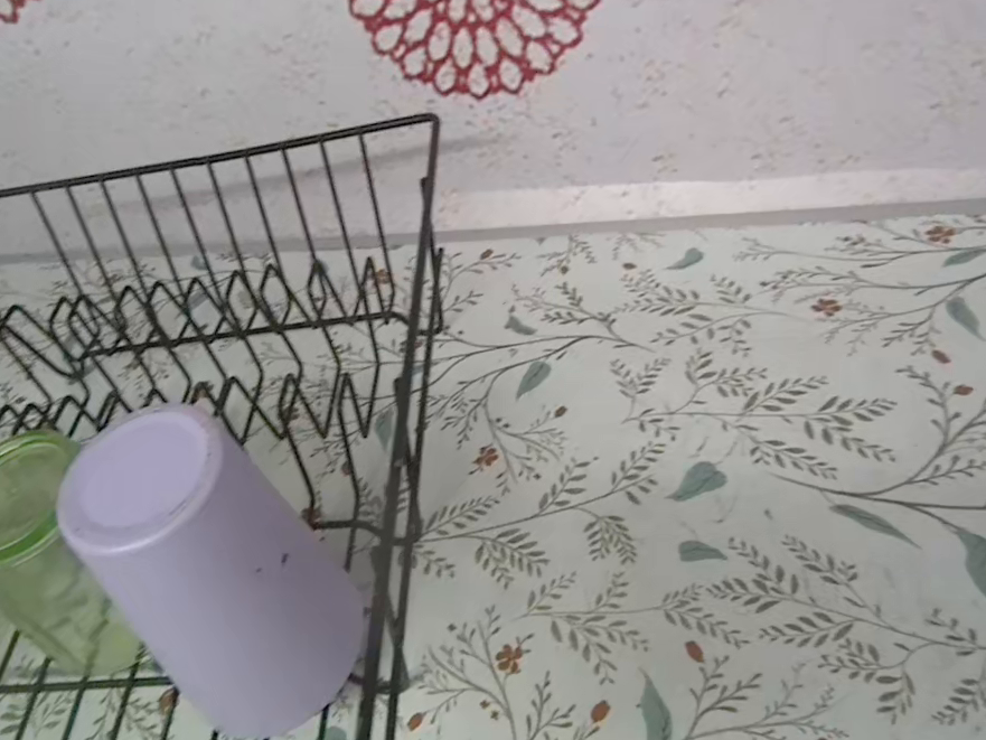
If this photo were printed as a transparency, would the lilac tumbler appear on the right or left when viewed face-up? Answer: Left.
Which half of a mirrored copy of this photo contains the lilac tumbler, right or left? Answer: Right.
